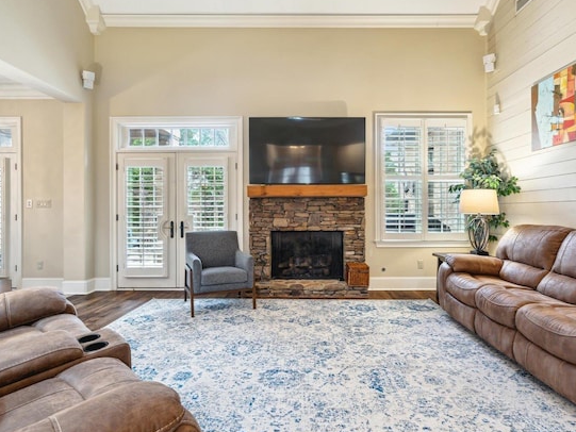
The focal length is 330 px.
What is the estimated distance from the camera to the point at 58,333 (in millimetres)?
1739

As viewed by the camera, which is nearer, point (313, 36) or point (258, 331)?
point (258, 331)

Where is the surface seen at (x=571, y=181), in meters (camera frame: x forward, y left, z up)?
(3.18, -2.86, 0.35)

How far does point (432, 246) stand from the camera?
4.86 m

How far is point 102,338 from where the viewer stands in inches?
72.5

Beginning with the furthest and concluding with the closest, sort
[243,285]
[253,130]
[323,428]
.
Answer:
[253,130], [243,285], [323,428]

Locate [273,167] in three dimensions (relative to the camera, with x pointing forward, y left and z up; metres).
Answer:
(4.73, 0.20, 0.70)

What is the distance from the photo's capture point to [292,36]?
192 inches

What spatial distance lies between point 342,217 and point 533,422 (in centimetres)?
321

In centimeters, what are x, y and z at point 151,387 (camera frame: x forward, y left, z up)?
(115, 46, -58)

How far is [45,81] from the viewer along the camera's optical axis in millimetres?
4086

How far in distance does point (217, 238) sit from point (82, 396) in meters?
3.11

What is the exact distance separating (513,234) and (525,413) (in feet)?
7.02

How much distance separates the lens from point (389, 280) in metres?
4.90

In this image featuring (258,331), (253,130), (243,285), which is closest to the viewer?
(258,331)

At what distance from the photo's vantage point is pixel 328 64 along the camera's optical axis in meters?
4.86

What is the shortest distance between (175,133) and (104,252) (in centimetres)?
209

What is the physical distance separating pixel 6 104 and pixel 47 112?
0.59 m

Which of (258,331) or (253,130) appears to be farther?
(253,130)

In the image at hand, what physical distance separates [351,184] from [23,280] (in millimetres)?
5097

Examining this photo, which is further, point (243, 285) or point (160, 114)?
point (160, 114)

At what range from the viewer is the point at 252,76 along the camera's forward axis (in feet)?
16.1

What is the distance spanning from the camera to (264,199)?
4.85m
